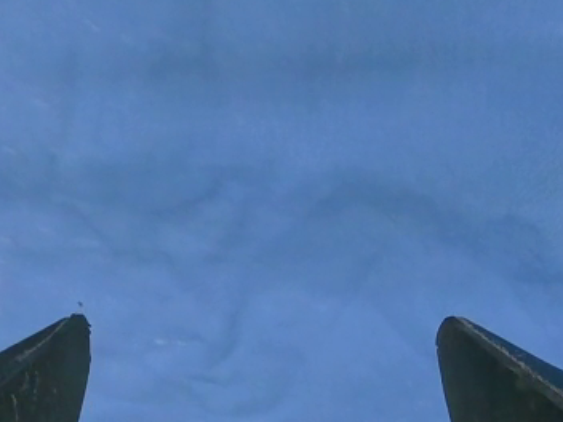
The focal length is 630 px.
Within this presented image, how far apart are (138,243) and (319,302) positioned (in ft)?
0.28

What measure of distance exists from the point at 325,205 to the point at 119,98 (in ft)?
0.30

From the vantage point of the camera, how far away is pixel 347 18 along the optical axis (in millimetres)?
222

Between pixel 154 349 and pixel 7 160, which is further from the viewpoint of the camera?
pixel 154 349

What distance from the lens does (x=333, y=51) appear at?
228 millimetres

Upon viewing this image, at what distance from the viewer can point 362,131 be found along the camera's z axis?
0.24m

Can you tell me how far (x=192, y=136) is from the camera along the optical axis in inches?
9.77

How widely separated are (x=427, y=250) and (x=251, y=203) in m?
0.07

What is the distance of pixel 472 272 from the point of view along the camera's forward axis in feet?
0.87

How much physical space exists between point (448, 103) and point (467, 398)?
132mm

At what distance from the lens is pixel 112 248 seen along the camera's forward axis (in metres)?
0.28

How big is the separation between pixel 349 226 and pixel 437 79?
0.223 ft

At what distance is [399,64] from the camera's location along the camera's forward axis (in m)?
0.23

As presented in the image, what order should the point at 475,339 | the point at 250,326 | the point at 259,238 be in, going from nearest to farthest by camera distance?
the point at 475,339 → the point at 259,238 → the point at 250,326

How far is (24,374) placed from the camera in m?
0.11

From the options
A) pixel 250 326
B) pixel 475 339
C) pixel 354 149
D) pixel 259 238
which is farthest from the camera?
pixel 250 326

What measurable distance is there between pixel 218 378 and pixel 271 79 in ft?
0.52

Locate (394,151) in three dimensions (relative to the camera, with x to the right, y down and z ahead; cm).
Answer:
(4.3, -2.2, 24.2)

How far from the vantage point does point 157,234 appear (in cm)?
27.3

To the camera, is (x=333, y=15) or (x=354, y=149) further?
(x=354, y=149)

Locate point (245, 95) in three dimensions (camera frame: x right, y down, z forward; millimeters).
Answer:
(-14, -43, 238)

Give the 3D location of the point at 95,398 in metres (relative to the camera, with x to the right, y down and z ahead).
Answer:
(-0.101, 0.102, 0.332)

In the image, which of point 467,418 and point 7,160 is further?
point 7,160
